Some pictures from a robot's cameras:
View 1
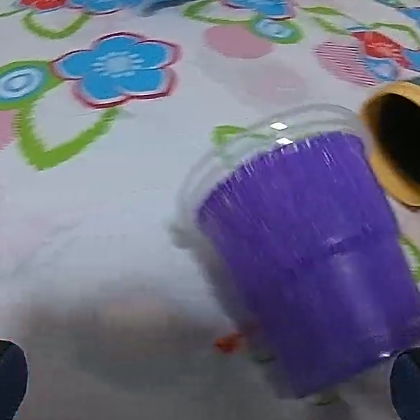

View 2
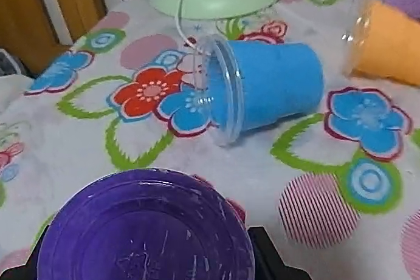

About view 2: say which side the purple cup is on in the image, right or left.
Left
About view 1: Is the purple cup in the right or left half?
Right
